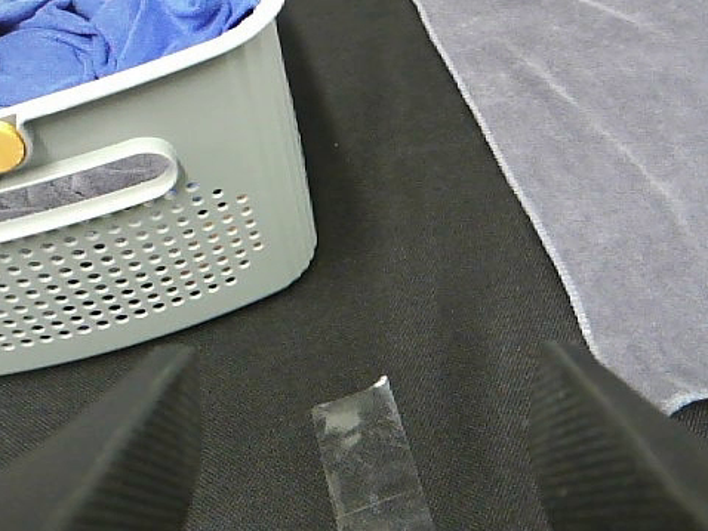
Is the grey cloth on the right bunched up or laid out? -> It is laid out flat on the dark surface.
Give the depth of the blue cloth at pixel (57, 21) relative to the camera. -> 50.6 cm
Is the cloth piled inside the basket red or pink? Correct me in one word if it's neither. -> Blue
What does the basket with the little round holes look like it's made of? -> It seems to be made of plastic.
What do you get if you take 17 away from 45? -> It's 28
Which is further off, point (682, 383) or point (82, 88)? -> Point (682, 383)
Okay, point (357, 308) versus the grey perforated basket at pixel (175, 221): which one's closer to the camera? -> The grey perforated basket at pixel (175, 221)
Please tell me the depth of point (707, 468) as seen from the camera. -> 8.3 cm
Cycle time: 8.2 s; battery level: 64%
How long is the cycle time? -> The cycle time is 8.2 s.
